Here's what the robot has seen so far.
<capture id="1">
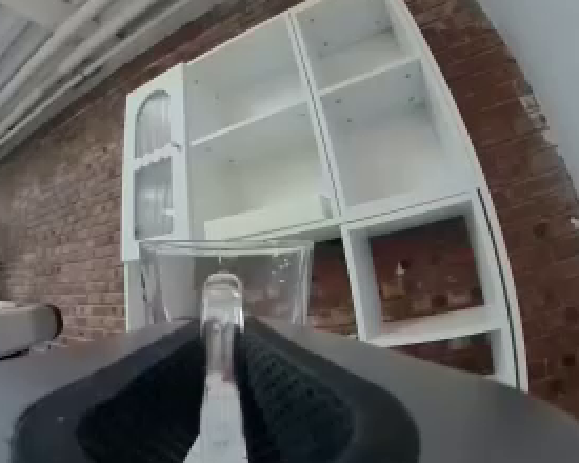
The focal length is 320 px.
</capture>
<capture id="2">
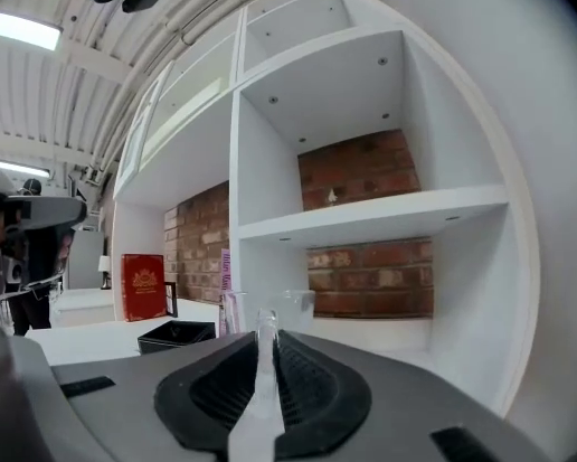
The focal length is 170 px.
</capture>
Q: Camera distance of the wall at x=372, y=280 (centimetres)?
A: Maybe 39.5 cm.
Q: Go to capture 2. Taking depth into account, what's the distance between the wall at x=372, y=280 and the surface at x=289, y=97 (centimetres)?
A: It's about 43.1 cm.
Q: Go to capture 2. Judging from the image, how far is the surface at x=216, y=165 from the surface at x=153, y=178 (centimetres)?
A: Roughly 22.8 cm in a straight line.
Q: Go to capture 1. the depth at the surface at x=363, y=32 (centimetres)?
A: It's roughly 92.0 cm from the lens.
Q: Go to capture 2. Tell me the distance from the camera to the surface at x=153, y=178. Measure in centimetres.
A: About 44.5 cm from the camera.
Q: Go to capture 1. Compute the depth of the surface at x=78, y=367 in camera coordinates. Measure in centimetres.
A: The surface at x=78, y=367 sits about 6.6 cm away.
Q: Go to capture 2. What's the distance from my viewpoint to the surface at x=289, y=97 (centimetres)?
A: It's 25.8 cm away.
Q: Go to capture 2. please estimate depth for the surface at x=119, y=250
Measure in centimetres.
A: Its depth is about 49.3 cm.
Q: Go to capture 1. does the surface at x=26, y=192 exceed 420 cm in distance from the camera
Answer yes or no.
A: no
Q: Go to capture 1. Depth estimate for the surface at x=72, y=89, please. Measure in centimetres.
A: Looks like 175.3 cm.
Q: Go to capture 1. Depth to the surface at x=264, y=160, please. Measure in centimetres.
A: Close to 107.7 cm.
